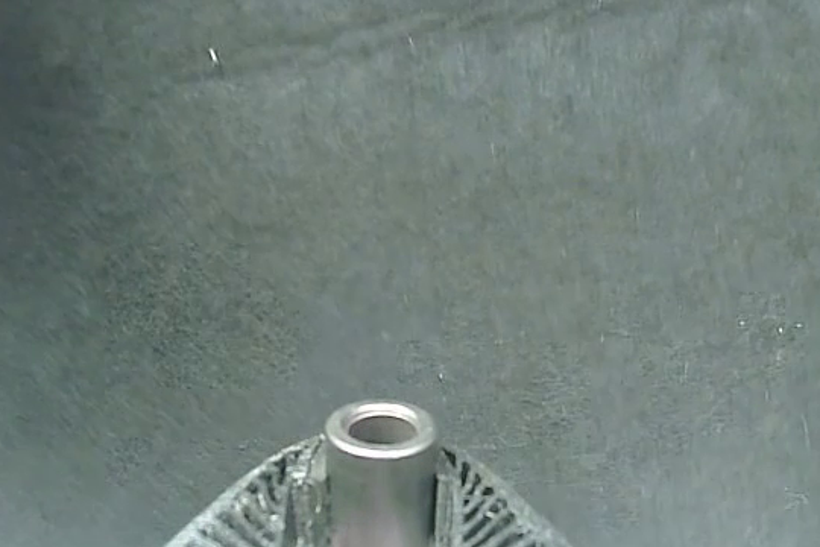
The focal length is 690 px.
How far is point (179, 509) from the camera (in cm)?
25.2
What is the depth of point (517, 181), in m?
0.227
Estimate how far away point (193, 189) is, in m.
0.246
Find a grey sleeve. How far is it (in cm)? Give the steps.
Pixel: (378, 518)
Endpoints: (331, 515), (435, 511)
Size in pixels = sqrt((435 - 331)^2 + (515 - 511)^2) = 104 px
Physical size: about 1.9 cm
Distance from the camera = focal length * physical size / size in pixels = 690 * 1.9 / 104 = 12.6 cm
